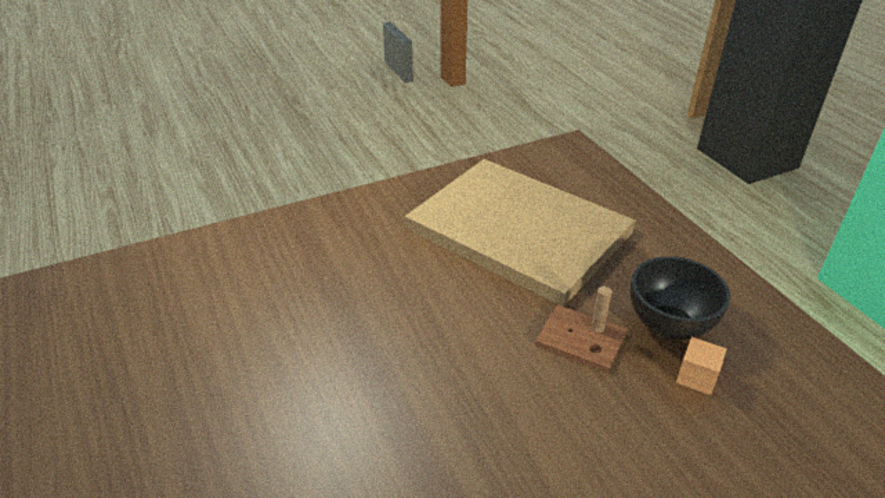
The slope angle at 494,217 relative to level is 0°.
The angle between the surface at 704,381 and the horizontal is 90°.
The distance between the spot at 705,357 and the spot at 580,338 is 0.13 m.
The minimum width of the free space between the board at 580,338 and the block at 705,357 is 0.07 m.
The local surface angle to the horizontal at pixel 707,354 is 0°.
